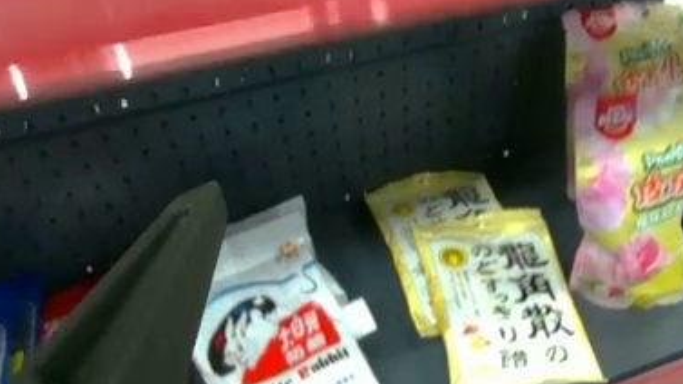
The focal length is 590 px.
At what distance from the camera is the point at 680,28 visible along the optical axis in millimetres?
551

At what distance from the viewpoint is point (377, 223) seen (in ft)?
2.053

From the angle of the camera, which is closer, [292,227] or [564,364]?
[564,364]

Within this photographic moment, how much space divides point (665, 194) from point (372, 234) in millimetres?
286

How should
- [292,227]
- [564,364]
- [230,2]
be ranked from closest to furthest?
[230,2]
[564,364]
[292,227]

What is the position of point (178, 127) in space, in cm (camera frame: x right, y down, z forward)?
(-14.0, -5.5, 54.5)

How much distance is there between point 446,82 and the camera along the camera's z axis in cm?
59.3

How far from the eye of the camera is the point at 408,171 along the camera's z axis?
65.2cm

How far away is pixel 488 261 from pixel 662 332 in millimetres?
170

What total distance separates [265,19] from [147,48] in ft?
0.097

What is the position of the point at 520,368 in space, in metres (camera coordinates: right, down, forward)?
(0.149, 0.147, 0.473)

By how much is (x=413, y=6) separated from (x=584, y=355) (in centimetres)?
41.4

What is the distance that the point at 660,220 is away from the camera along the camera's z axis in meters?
0.470

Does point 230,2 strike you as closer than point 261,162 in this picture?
Yes

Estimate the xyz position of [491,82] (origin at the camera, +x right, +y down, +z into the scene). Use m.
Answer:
(0.156, -0.112, 0.607)

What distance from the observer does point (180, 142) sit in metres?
0.555

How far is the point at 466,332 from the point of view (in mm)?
494

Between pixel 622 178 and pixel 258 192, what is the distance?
345mm

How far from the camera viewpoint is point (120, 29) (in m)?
0.154

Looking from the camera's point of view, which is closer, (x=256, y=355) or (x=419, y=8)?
(x=419, y=8)

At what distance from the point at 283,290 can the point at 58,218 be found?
218 millimetres

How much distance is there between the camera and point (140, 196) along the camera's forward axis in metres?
0.579

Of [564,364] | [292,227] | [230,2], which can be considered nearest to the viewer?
[230,2]
